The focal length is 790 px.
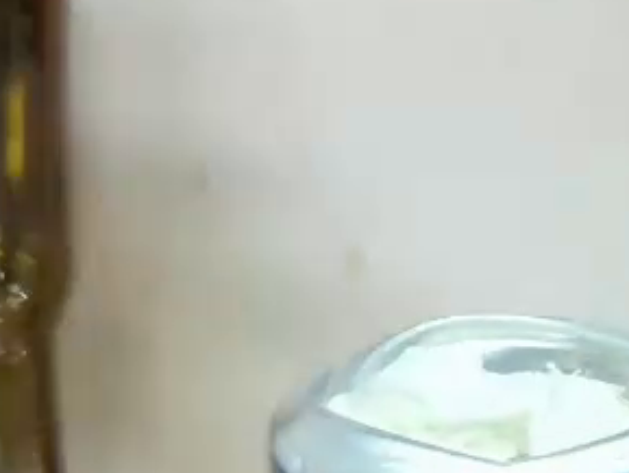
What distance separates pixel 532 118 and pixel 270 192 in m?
0.100

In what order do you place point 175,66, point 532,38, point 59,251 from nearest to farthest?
point 59,251, point 175,66, point 532,38

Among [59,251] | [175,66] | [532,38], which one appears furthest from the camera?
[532,38]

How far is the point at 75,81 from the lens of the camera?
9.81 inches

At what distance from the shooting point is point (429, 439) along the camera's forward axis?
100 mm

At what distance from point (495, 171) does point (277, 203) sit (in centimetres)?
8.1

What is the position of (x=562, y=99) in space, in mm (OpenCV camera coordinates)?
(92, -53, 285)

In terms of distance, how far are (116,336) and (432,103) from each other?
0.442 feet

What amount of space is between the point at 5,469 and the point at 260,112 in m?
0.139

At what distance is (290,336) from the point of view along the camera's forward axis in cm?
27.2

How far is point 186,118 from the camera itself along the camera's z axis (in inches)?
10.15

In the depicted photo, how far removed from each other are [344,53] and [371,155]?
0.037 metres

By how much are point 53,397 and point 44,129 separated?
0.079 meters

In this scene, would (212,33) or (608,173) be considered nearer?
(212,33)

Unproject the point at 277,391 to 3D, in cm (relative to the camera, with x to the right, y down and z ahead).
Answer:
(-1.4, 5.4, 27.3)

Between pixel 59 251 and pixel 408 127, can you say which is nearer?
pixel 59 251

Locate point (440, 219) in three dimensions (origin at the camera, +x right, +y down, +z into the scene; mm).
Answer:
(45, -6, 280)

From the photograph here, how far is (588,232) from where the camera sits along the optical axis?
293mm

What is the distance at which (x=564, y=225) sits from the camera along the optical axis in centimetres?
29.1

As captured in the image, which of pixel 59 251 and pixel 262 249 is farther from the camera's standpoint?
pixel 262 249

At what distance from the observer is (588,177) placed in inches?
11.45

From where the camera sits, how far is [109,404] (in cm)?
26.1

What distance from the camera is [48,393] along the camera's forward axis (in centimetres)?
22.7
